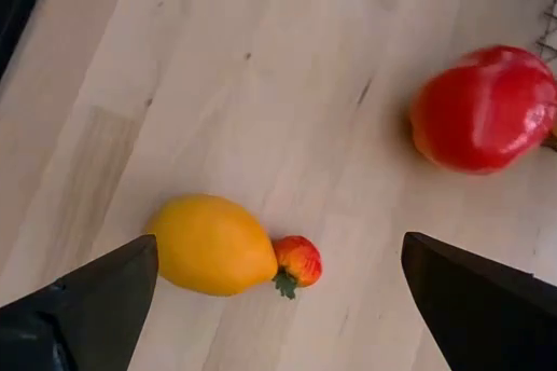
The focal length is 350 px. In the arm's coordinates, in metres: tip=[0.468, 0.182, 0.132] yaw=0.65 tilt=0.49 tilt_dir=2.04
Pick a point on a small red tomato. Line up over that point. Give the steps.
Small red tomato: pixel (485, 106)
Where the gripper would land: (246, 248)
Gap right in the picture ≈ 0.139 m
Gap up in the picture ≈ 0.083 m
Picture right, in the arm's axes = (cos(yaw), sin(yaw)) = (cos(0.65), sin(0.65)) = (0.796, 0.605)
Picture up, in the arm's axes = (-sin(yaw), cos(yaw)) = (-0.605, 0.796)
Move = gap right × picture right + gap up × picture up = 0.139 × (0.796, 0.605) + 0.083 × (-0.605, 0.796) = (0.060, 0.150) m
New position = tip + move = (0.468, 0.182) + (0.060, 0.150) = (0.528, 0.332) m
Length of the move = √(0.060² + 0.150²) = 0.162 m
Lined up before moving (within 0.02 m)? 0.162 ≥ 0.02, so no
